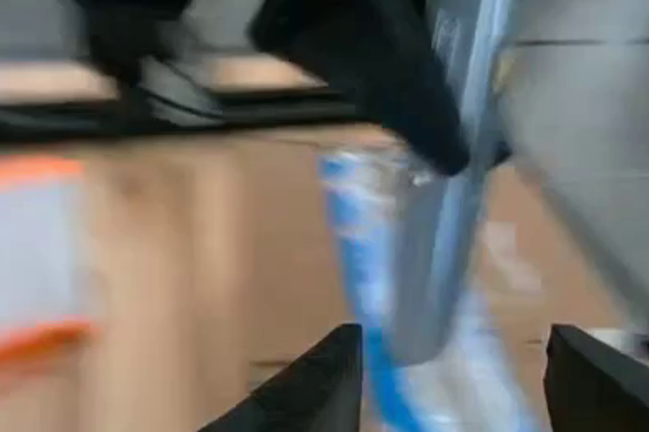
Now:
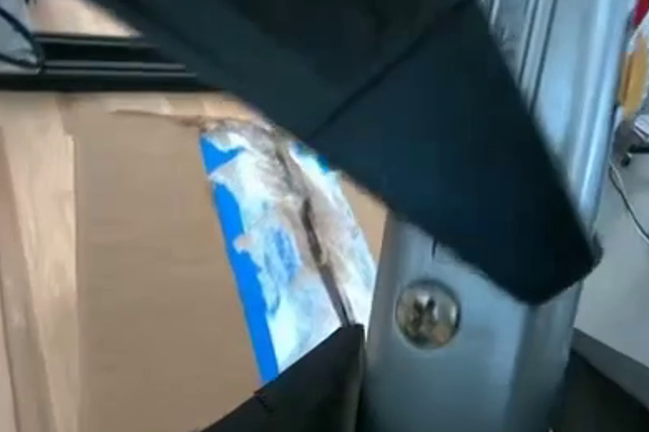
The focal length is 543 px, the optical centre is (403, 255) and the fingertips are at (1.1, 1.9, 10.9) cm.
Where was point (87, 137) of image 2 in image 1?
[254, 159]
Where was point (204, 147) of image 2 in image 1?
[322, 163]
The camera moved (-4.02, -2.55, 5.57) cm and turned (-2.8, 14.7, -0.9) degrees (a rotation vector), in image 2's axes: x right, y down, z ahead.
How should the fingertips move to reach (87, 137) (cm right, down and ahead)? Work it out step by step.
Same point in image 1: (254, 159)
Lens distortion: small
Without the rotation = (254, 159) rotated by (2.8, -14.7, 0.9) degrees = (88, 115)
Shift in y = 115 − 137 = -22 px
Pixels from centre = 115 − 255 = -140 px
Depth = (focal length × move down − pixels from centre × move ahead) / shift = (543 × (-2.55) − (-140) × 5.57) / (-22) = (-1384.65 − (-779.8)) / (-22) = -604.85 / (-22) = 27.5 cm
Right of the camera = (x − centre x) × depth / focal length = (87 − 403) × 27.5 / 543 = -16.0 cm
Down from the camera = (y − centre y) × depth / focal length = (137 − 255) × 27.5 / 543 = -6.0 cm
Offset = (right, down, depth) − fingertips = (-16.0, -6.0, 27.5) − (1.1, 1.9, 10.9) = (-17.1, -7.9, 16.6) cm
Would closing now pinch that exact spot? no
